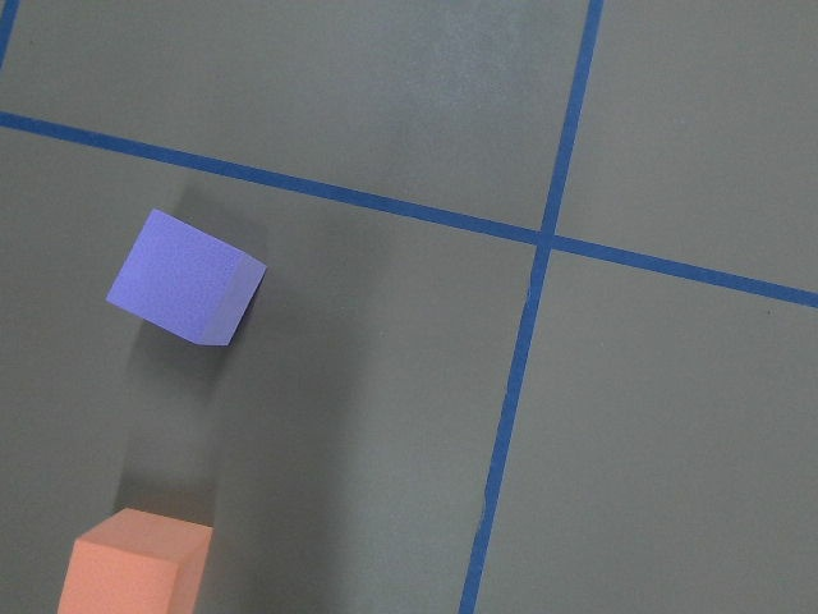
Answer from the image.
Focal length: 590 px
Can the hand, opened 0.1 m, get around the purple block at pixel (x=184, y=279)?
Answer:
yes
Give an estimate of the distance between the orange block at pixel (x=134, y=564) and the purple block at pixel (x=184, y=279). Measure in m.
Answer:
0.164 m
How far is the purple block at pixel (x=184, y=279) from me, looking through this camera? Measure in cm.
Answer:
34.5 cm
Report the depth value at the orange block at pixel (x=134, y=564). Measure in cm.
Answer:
33.4 cm
